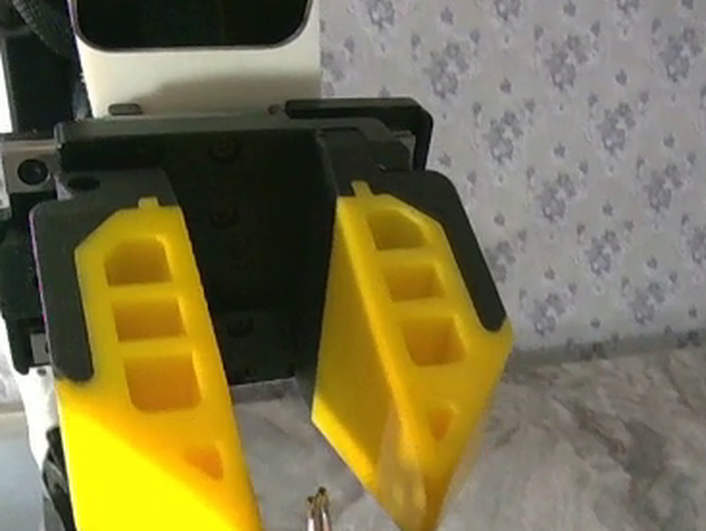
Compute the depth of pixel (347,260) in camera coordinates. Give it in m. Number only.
0.139

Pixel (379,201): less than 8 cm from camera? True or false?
false

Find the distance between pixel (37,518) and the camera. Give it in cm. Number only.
56.7

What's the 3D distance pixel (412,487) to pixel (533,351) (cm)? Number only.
74.2

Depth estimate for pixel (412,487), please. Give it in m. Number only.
0.118

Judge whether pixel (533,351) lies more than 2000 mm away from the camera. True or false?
false

